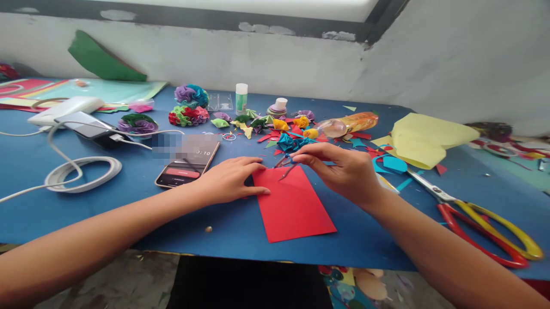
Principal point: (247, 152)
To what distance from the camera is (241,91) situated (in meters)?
0.334

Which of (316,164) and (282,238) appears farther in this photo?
(282,238)

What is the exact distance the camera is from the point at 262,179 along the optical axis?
0.857 feet

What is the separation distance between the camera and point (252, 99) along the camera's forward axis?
22.28 inches

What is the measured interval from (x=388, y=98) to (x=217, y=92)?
0.646 m

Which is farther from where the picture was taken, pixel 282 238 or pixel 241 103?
pixel 241 103

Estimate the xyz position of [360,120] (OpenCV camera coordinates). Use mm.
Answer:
(273, -104, 330)

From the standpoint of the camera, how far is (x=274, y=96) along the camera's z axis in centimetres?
56.9

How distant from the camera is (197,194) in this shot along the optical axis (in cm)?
17.5

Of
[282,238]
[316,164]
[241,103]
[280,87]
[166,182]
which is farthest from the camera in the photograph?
[280,87]

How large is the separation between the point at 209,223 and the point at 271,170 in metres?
0.159

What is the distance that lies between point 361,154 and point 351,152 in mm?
12

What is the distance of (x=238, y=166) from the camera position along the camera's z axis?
0.732 ft

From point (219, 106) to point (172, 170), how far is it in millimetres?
303

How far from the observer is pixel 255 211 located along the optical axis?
22.2 cm

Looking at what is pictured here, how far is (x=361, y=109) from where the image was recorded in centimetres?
49.2

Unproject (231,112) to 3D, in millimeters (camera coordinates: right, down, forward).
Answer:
(-53, -165, 421)

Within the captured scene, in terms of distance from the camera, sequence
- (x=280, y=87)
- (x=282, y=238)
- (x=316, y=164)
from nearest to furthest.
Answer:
(x=316, y=164)
(x=282, y=238)
(x=280, y=87)

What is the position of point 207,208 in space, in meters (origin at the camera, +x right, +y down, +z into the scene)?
(-0.067, 0.121, 0.226)

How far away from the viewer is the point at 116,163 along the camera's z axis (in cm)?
25.9

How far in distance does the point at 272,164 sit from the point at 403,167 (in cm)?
27.8

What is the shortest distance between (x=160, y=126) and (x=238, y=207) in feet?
1.065
